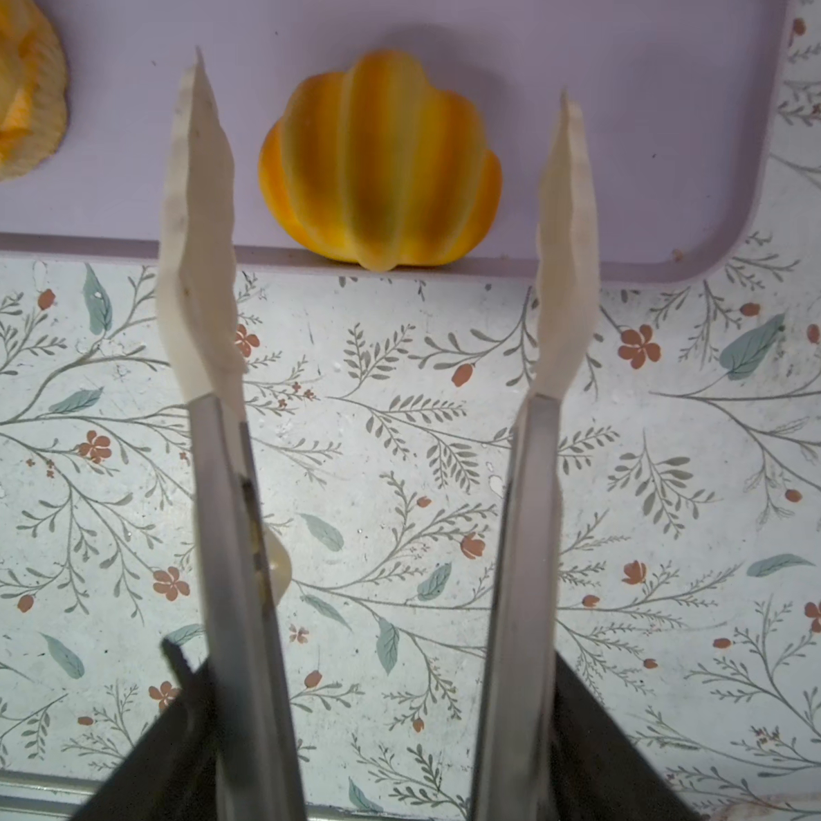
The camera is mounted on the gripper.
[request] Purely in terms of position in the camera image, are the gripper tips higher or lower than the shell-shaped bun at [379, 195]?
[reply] lower
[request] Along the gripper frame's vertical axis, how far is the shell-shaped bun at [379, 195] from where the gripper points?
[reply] up by 7.6 centimeters
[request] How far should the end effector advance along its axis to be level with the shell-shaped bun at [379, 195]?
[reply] 10.5 centimeters
